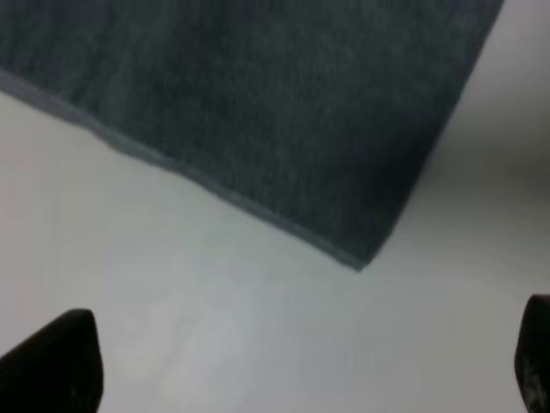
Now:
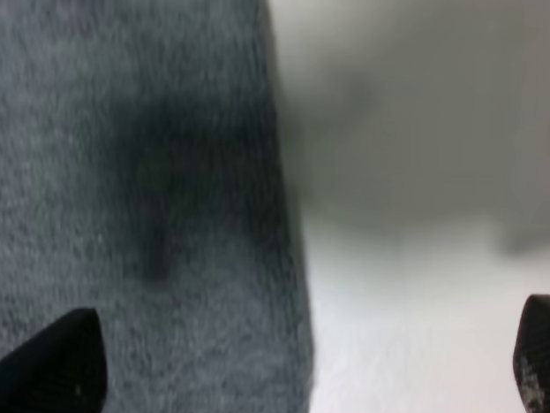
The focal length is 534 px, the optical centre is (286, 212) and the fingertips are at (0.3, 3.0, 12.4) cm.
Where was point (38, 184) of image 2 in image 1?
[320, 65]
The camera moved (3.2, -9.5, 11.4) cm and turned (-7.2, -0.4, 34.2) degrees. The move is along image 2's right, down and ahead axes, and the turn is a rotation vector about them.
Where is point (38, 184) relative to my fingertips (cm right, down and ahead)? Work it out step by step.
Same point in image 1: (320, 65)
Lens distortion: small
Corrected for the turn = (320, 65) rotated by (7.2, 0.4, -34.2) degrees = (213, -1)
Disparity in y = -1 − 184 = -185 px
Pixels from centre = -1 − 212 = -213 px
Depth = (focal length × move down − pixels from centre × move ahead) / disparity = (534 × (-9.5) − (-213) × 11.4) / (-185) = (-5073 − (-2428.2)) / (-185) = -2644.8 / (-185) = 14.3 cm
Right of the camera = (x − centre x) × depth / focal length = (38 − 286) × 14.3 / 534 = -6.6 cm
Down from the camera = (y − centre y) × depth / focal length = (184 − 212) × 14.3 / 534 = -0.7 cm
Offset = (right, down, depth) − fingertips = (-6.6, -0.7, 14.3) − (0.3, 3.0, 12.4) = (-6.9, -3.7, 1.9) cm
Between the fingers? no
